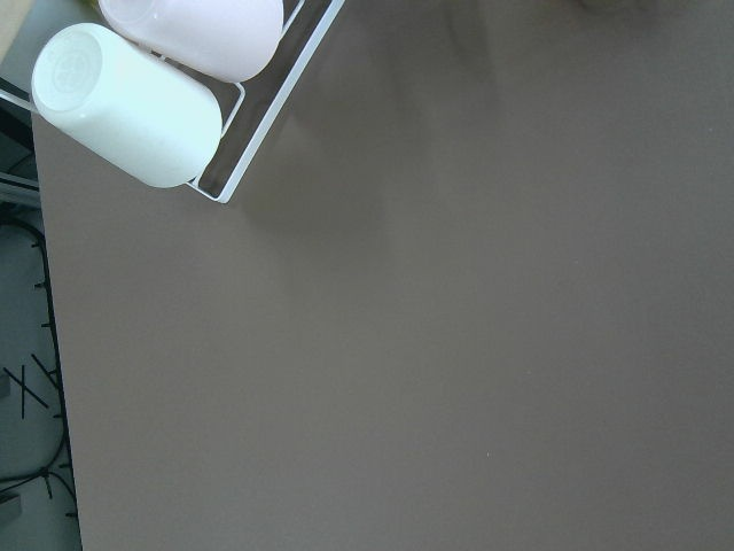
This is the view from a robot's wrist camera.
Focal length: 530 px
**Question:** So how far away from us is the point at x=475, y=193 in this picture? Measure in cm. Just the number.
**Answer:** 38.5

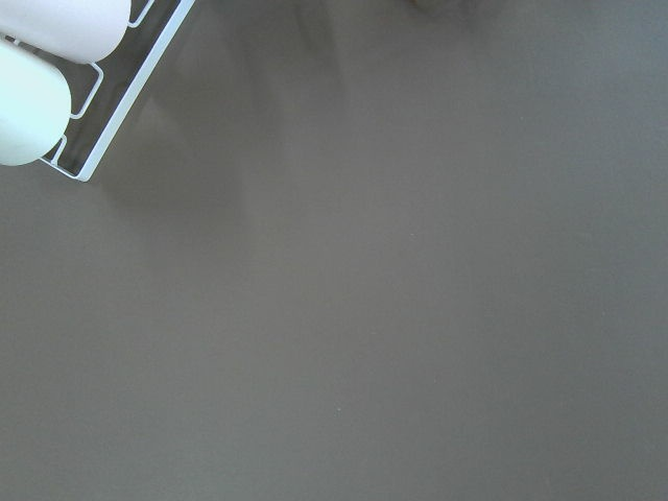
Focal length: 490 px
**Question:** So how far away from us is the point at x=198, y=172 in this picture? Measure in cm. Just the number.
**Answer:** 39.1

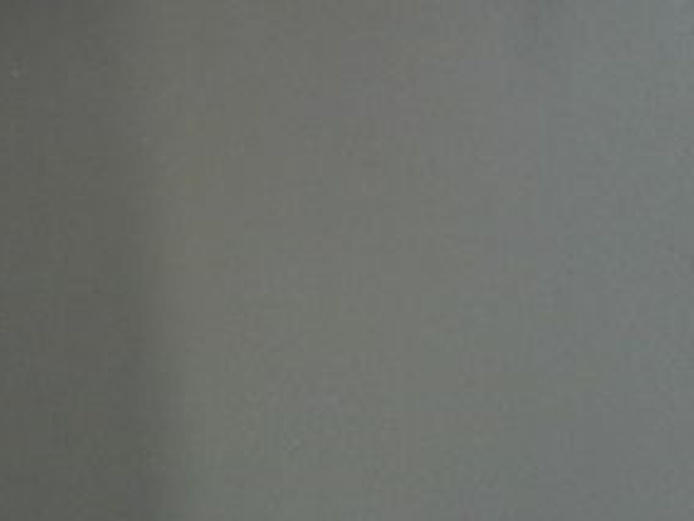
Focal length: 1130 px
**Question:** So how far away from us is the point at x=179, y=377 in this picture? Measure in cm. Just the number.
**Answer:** 39.3

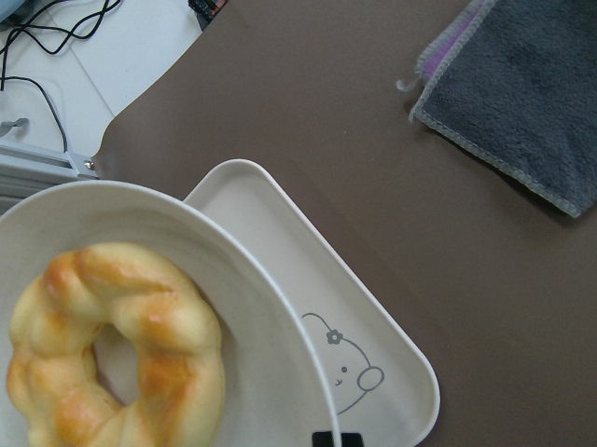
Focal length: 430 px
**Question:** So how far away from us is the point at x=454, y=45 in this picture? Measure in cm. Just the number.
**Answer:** 25.7

